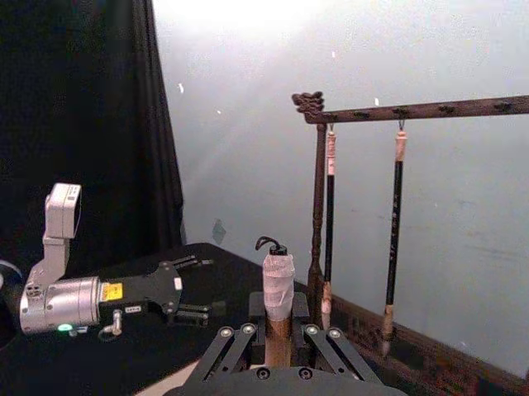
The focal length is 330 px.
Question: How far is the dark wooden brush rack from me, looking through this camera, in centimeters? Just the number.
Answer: 33.3

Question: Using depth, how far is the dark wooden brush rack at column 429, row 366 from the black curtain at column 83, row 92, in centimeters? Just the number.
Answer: 97.6

